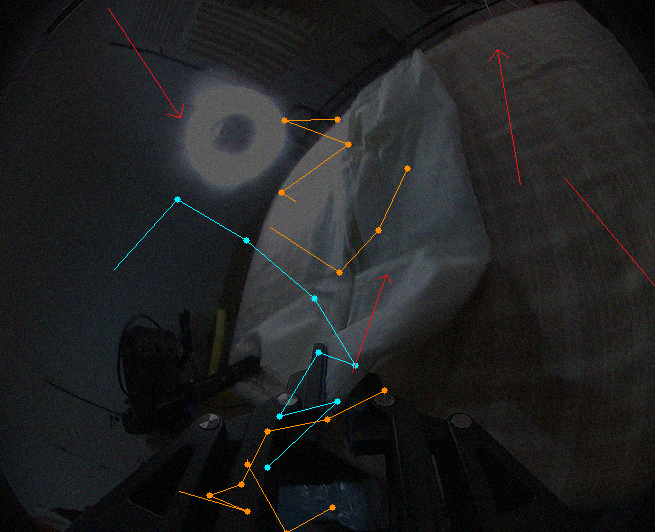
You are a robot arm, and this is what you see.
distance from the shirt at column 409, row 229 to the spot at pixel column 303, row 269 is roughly 192mm
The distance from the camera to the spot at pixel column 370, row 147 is 285mm.
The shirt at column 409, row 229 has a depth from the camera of 213mm.
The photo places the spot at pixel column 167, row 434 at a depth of 193mm.
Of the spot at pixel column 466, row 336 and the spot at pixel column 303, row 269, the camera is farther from the spot at pixel column 303, row 269.
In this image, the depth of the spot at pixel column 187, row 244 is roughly 2197mm.
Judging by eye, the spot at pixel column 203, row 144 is 560mm from the camera.
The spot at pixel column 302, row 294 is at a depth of 340mm.
